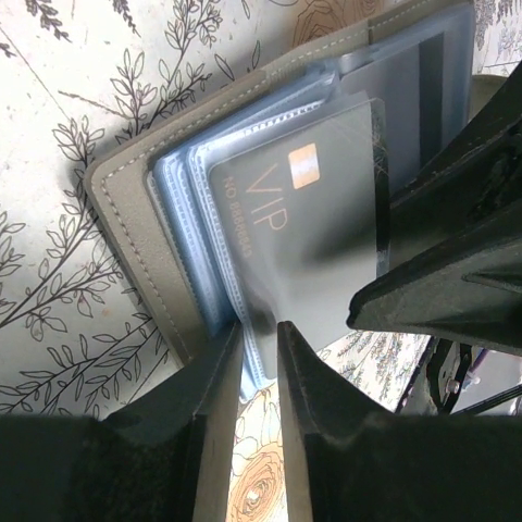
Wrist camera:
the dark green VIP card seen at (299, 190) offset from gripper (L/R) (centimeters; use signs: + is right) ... 1.2
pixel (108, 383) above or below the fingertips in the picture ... below
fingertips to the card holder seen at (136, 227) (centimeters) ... 5.4
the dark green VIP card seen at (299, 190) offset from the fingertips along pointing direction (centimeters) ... 2.0
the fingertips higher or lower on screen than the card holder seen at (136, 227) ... lower
